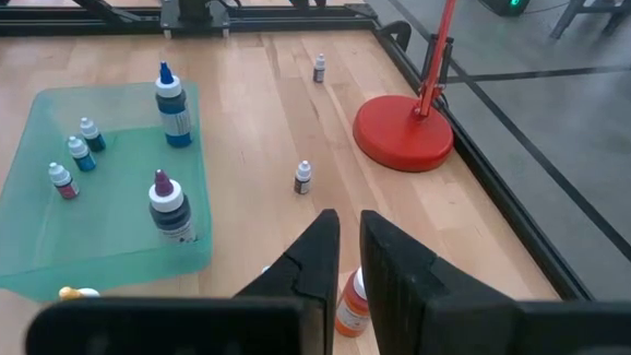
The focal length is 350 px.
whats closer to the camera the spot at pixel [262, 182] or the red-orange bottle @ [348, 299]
The red-orange bottle @ [348, 299]
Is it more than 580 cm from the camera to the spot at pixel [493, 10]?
No
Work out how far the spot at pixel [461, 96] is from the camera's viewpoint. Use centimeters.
~237.4 cm
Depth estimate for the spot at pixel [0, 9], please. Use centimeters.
~60.6 cm
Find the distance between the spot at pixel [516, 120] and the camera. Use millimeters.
~2266 mm
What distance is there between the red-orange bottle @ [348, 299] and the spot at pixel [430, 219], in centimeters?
~18.4 cm
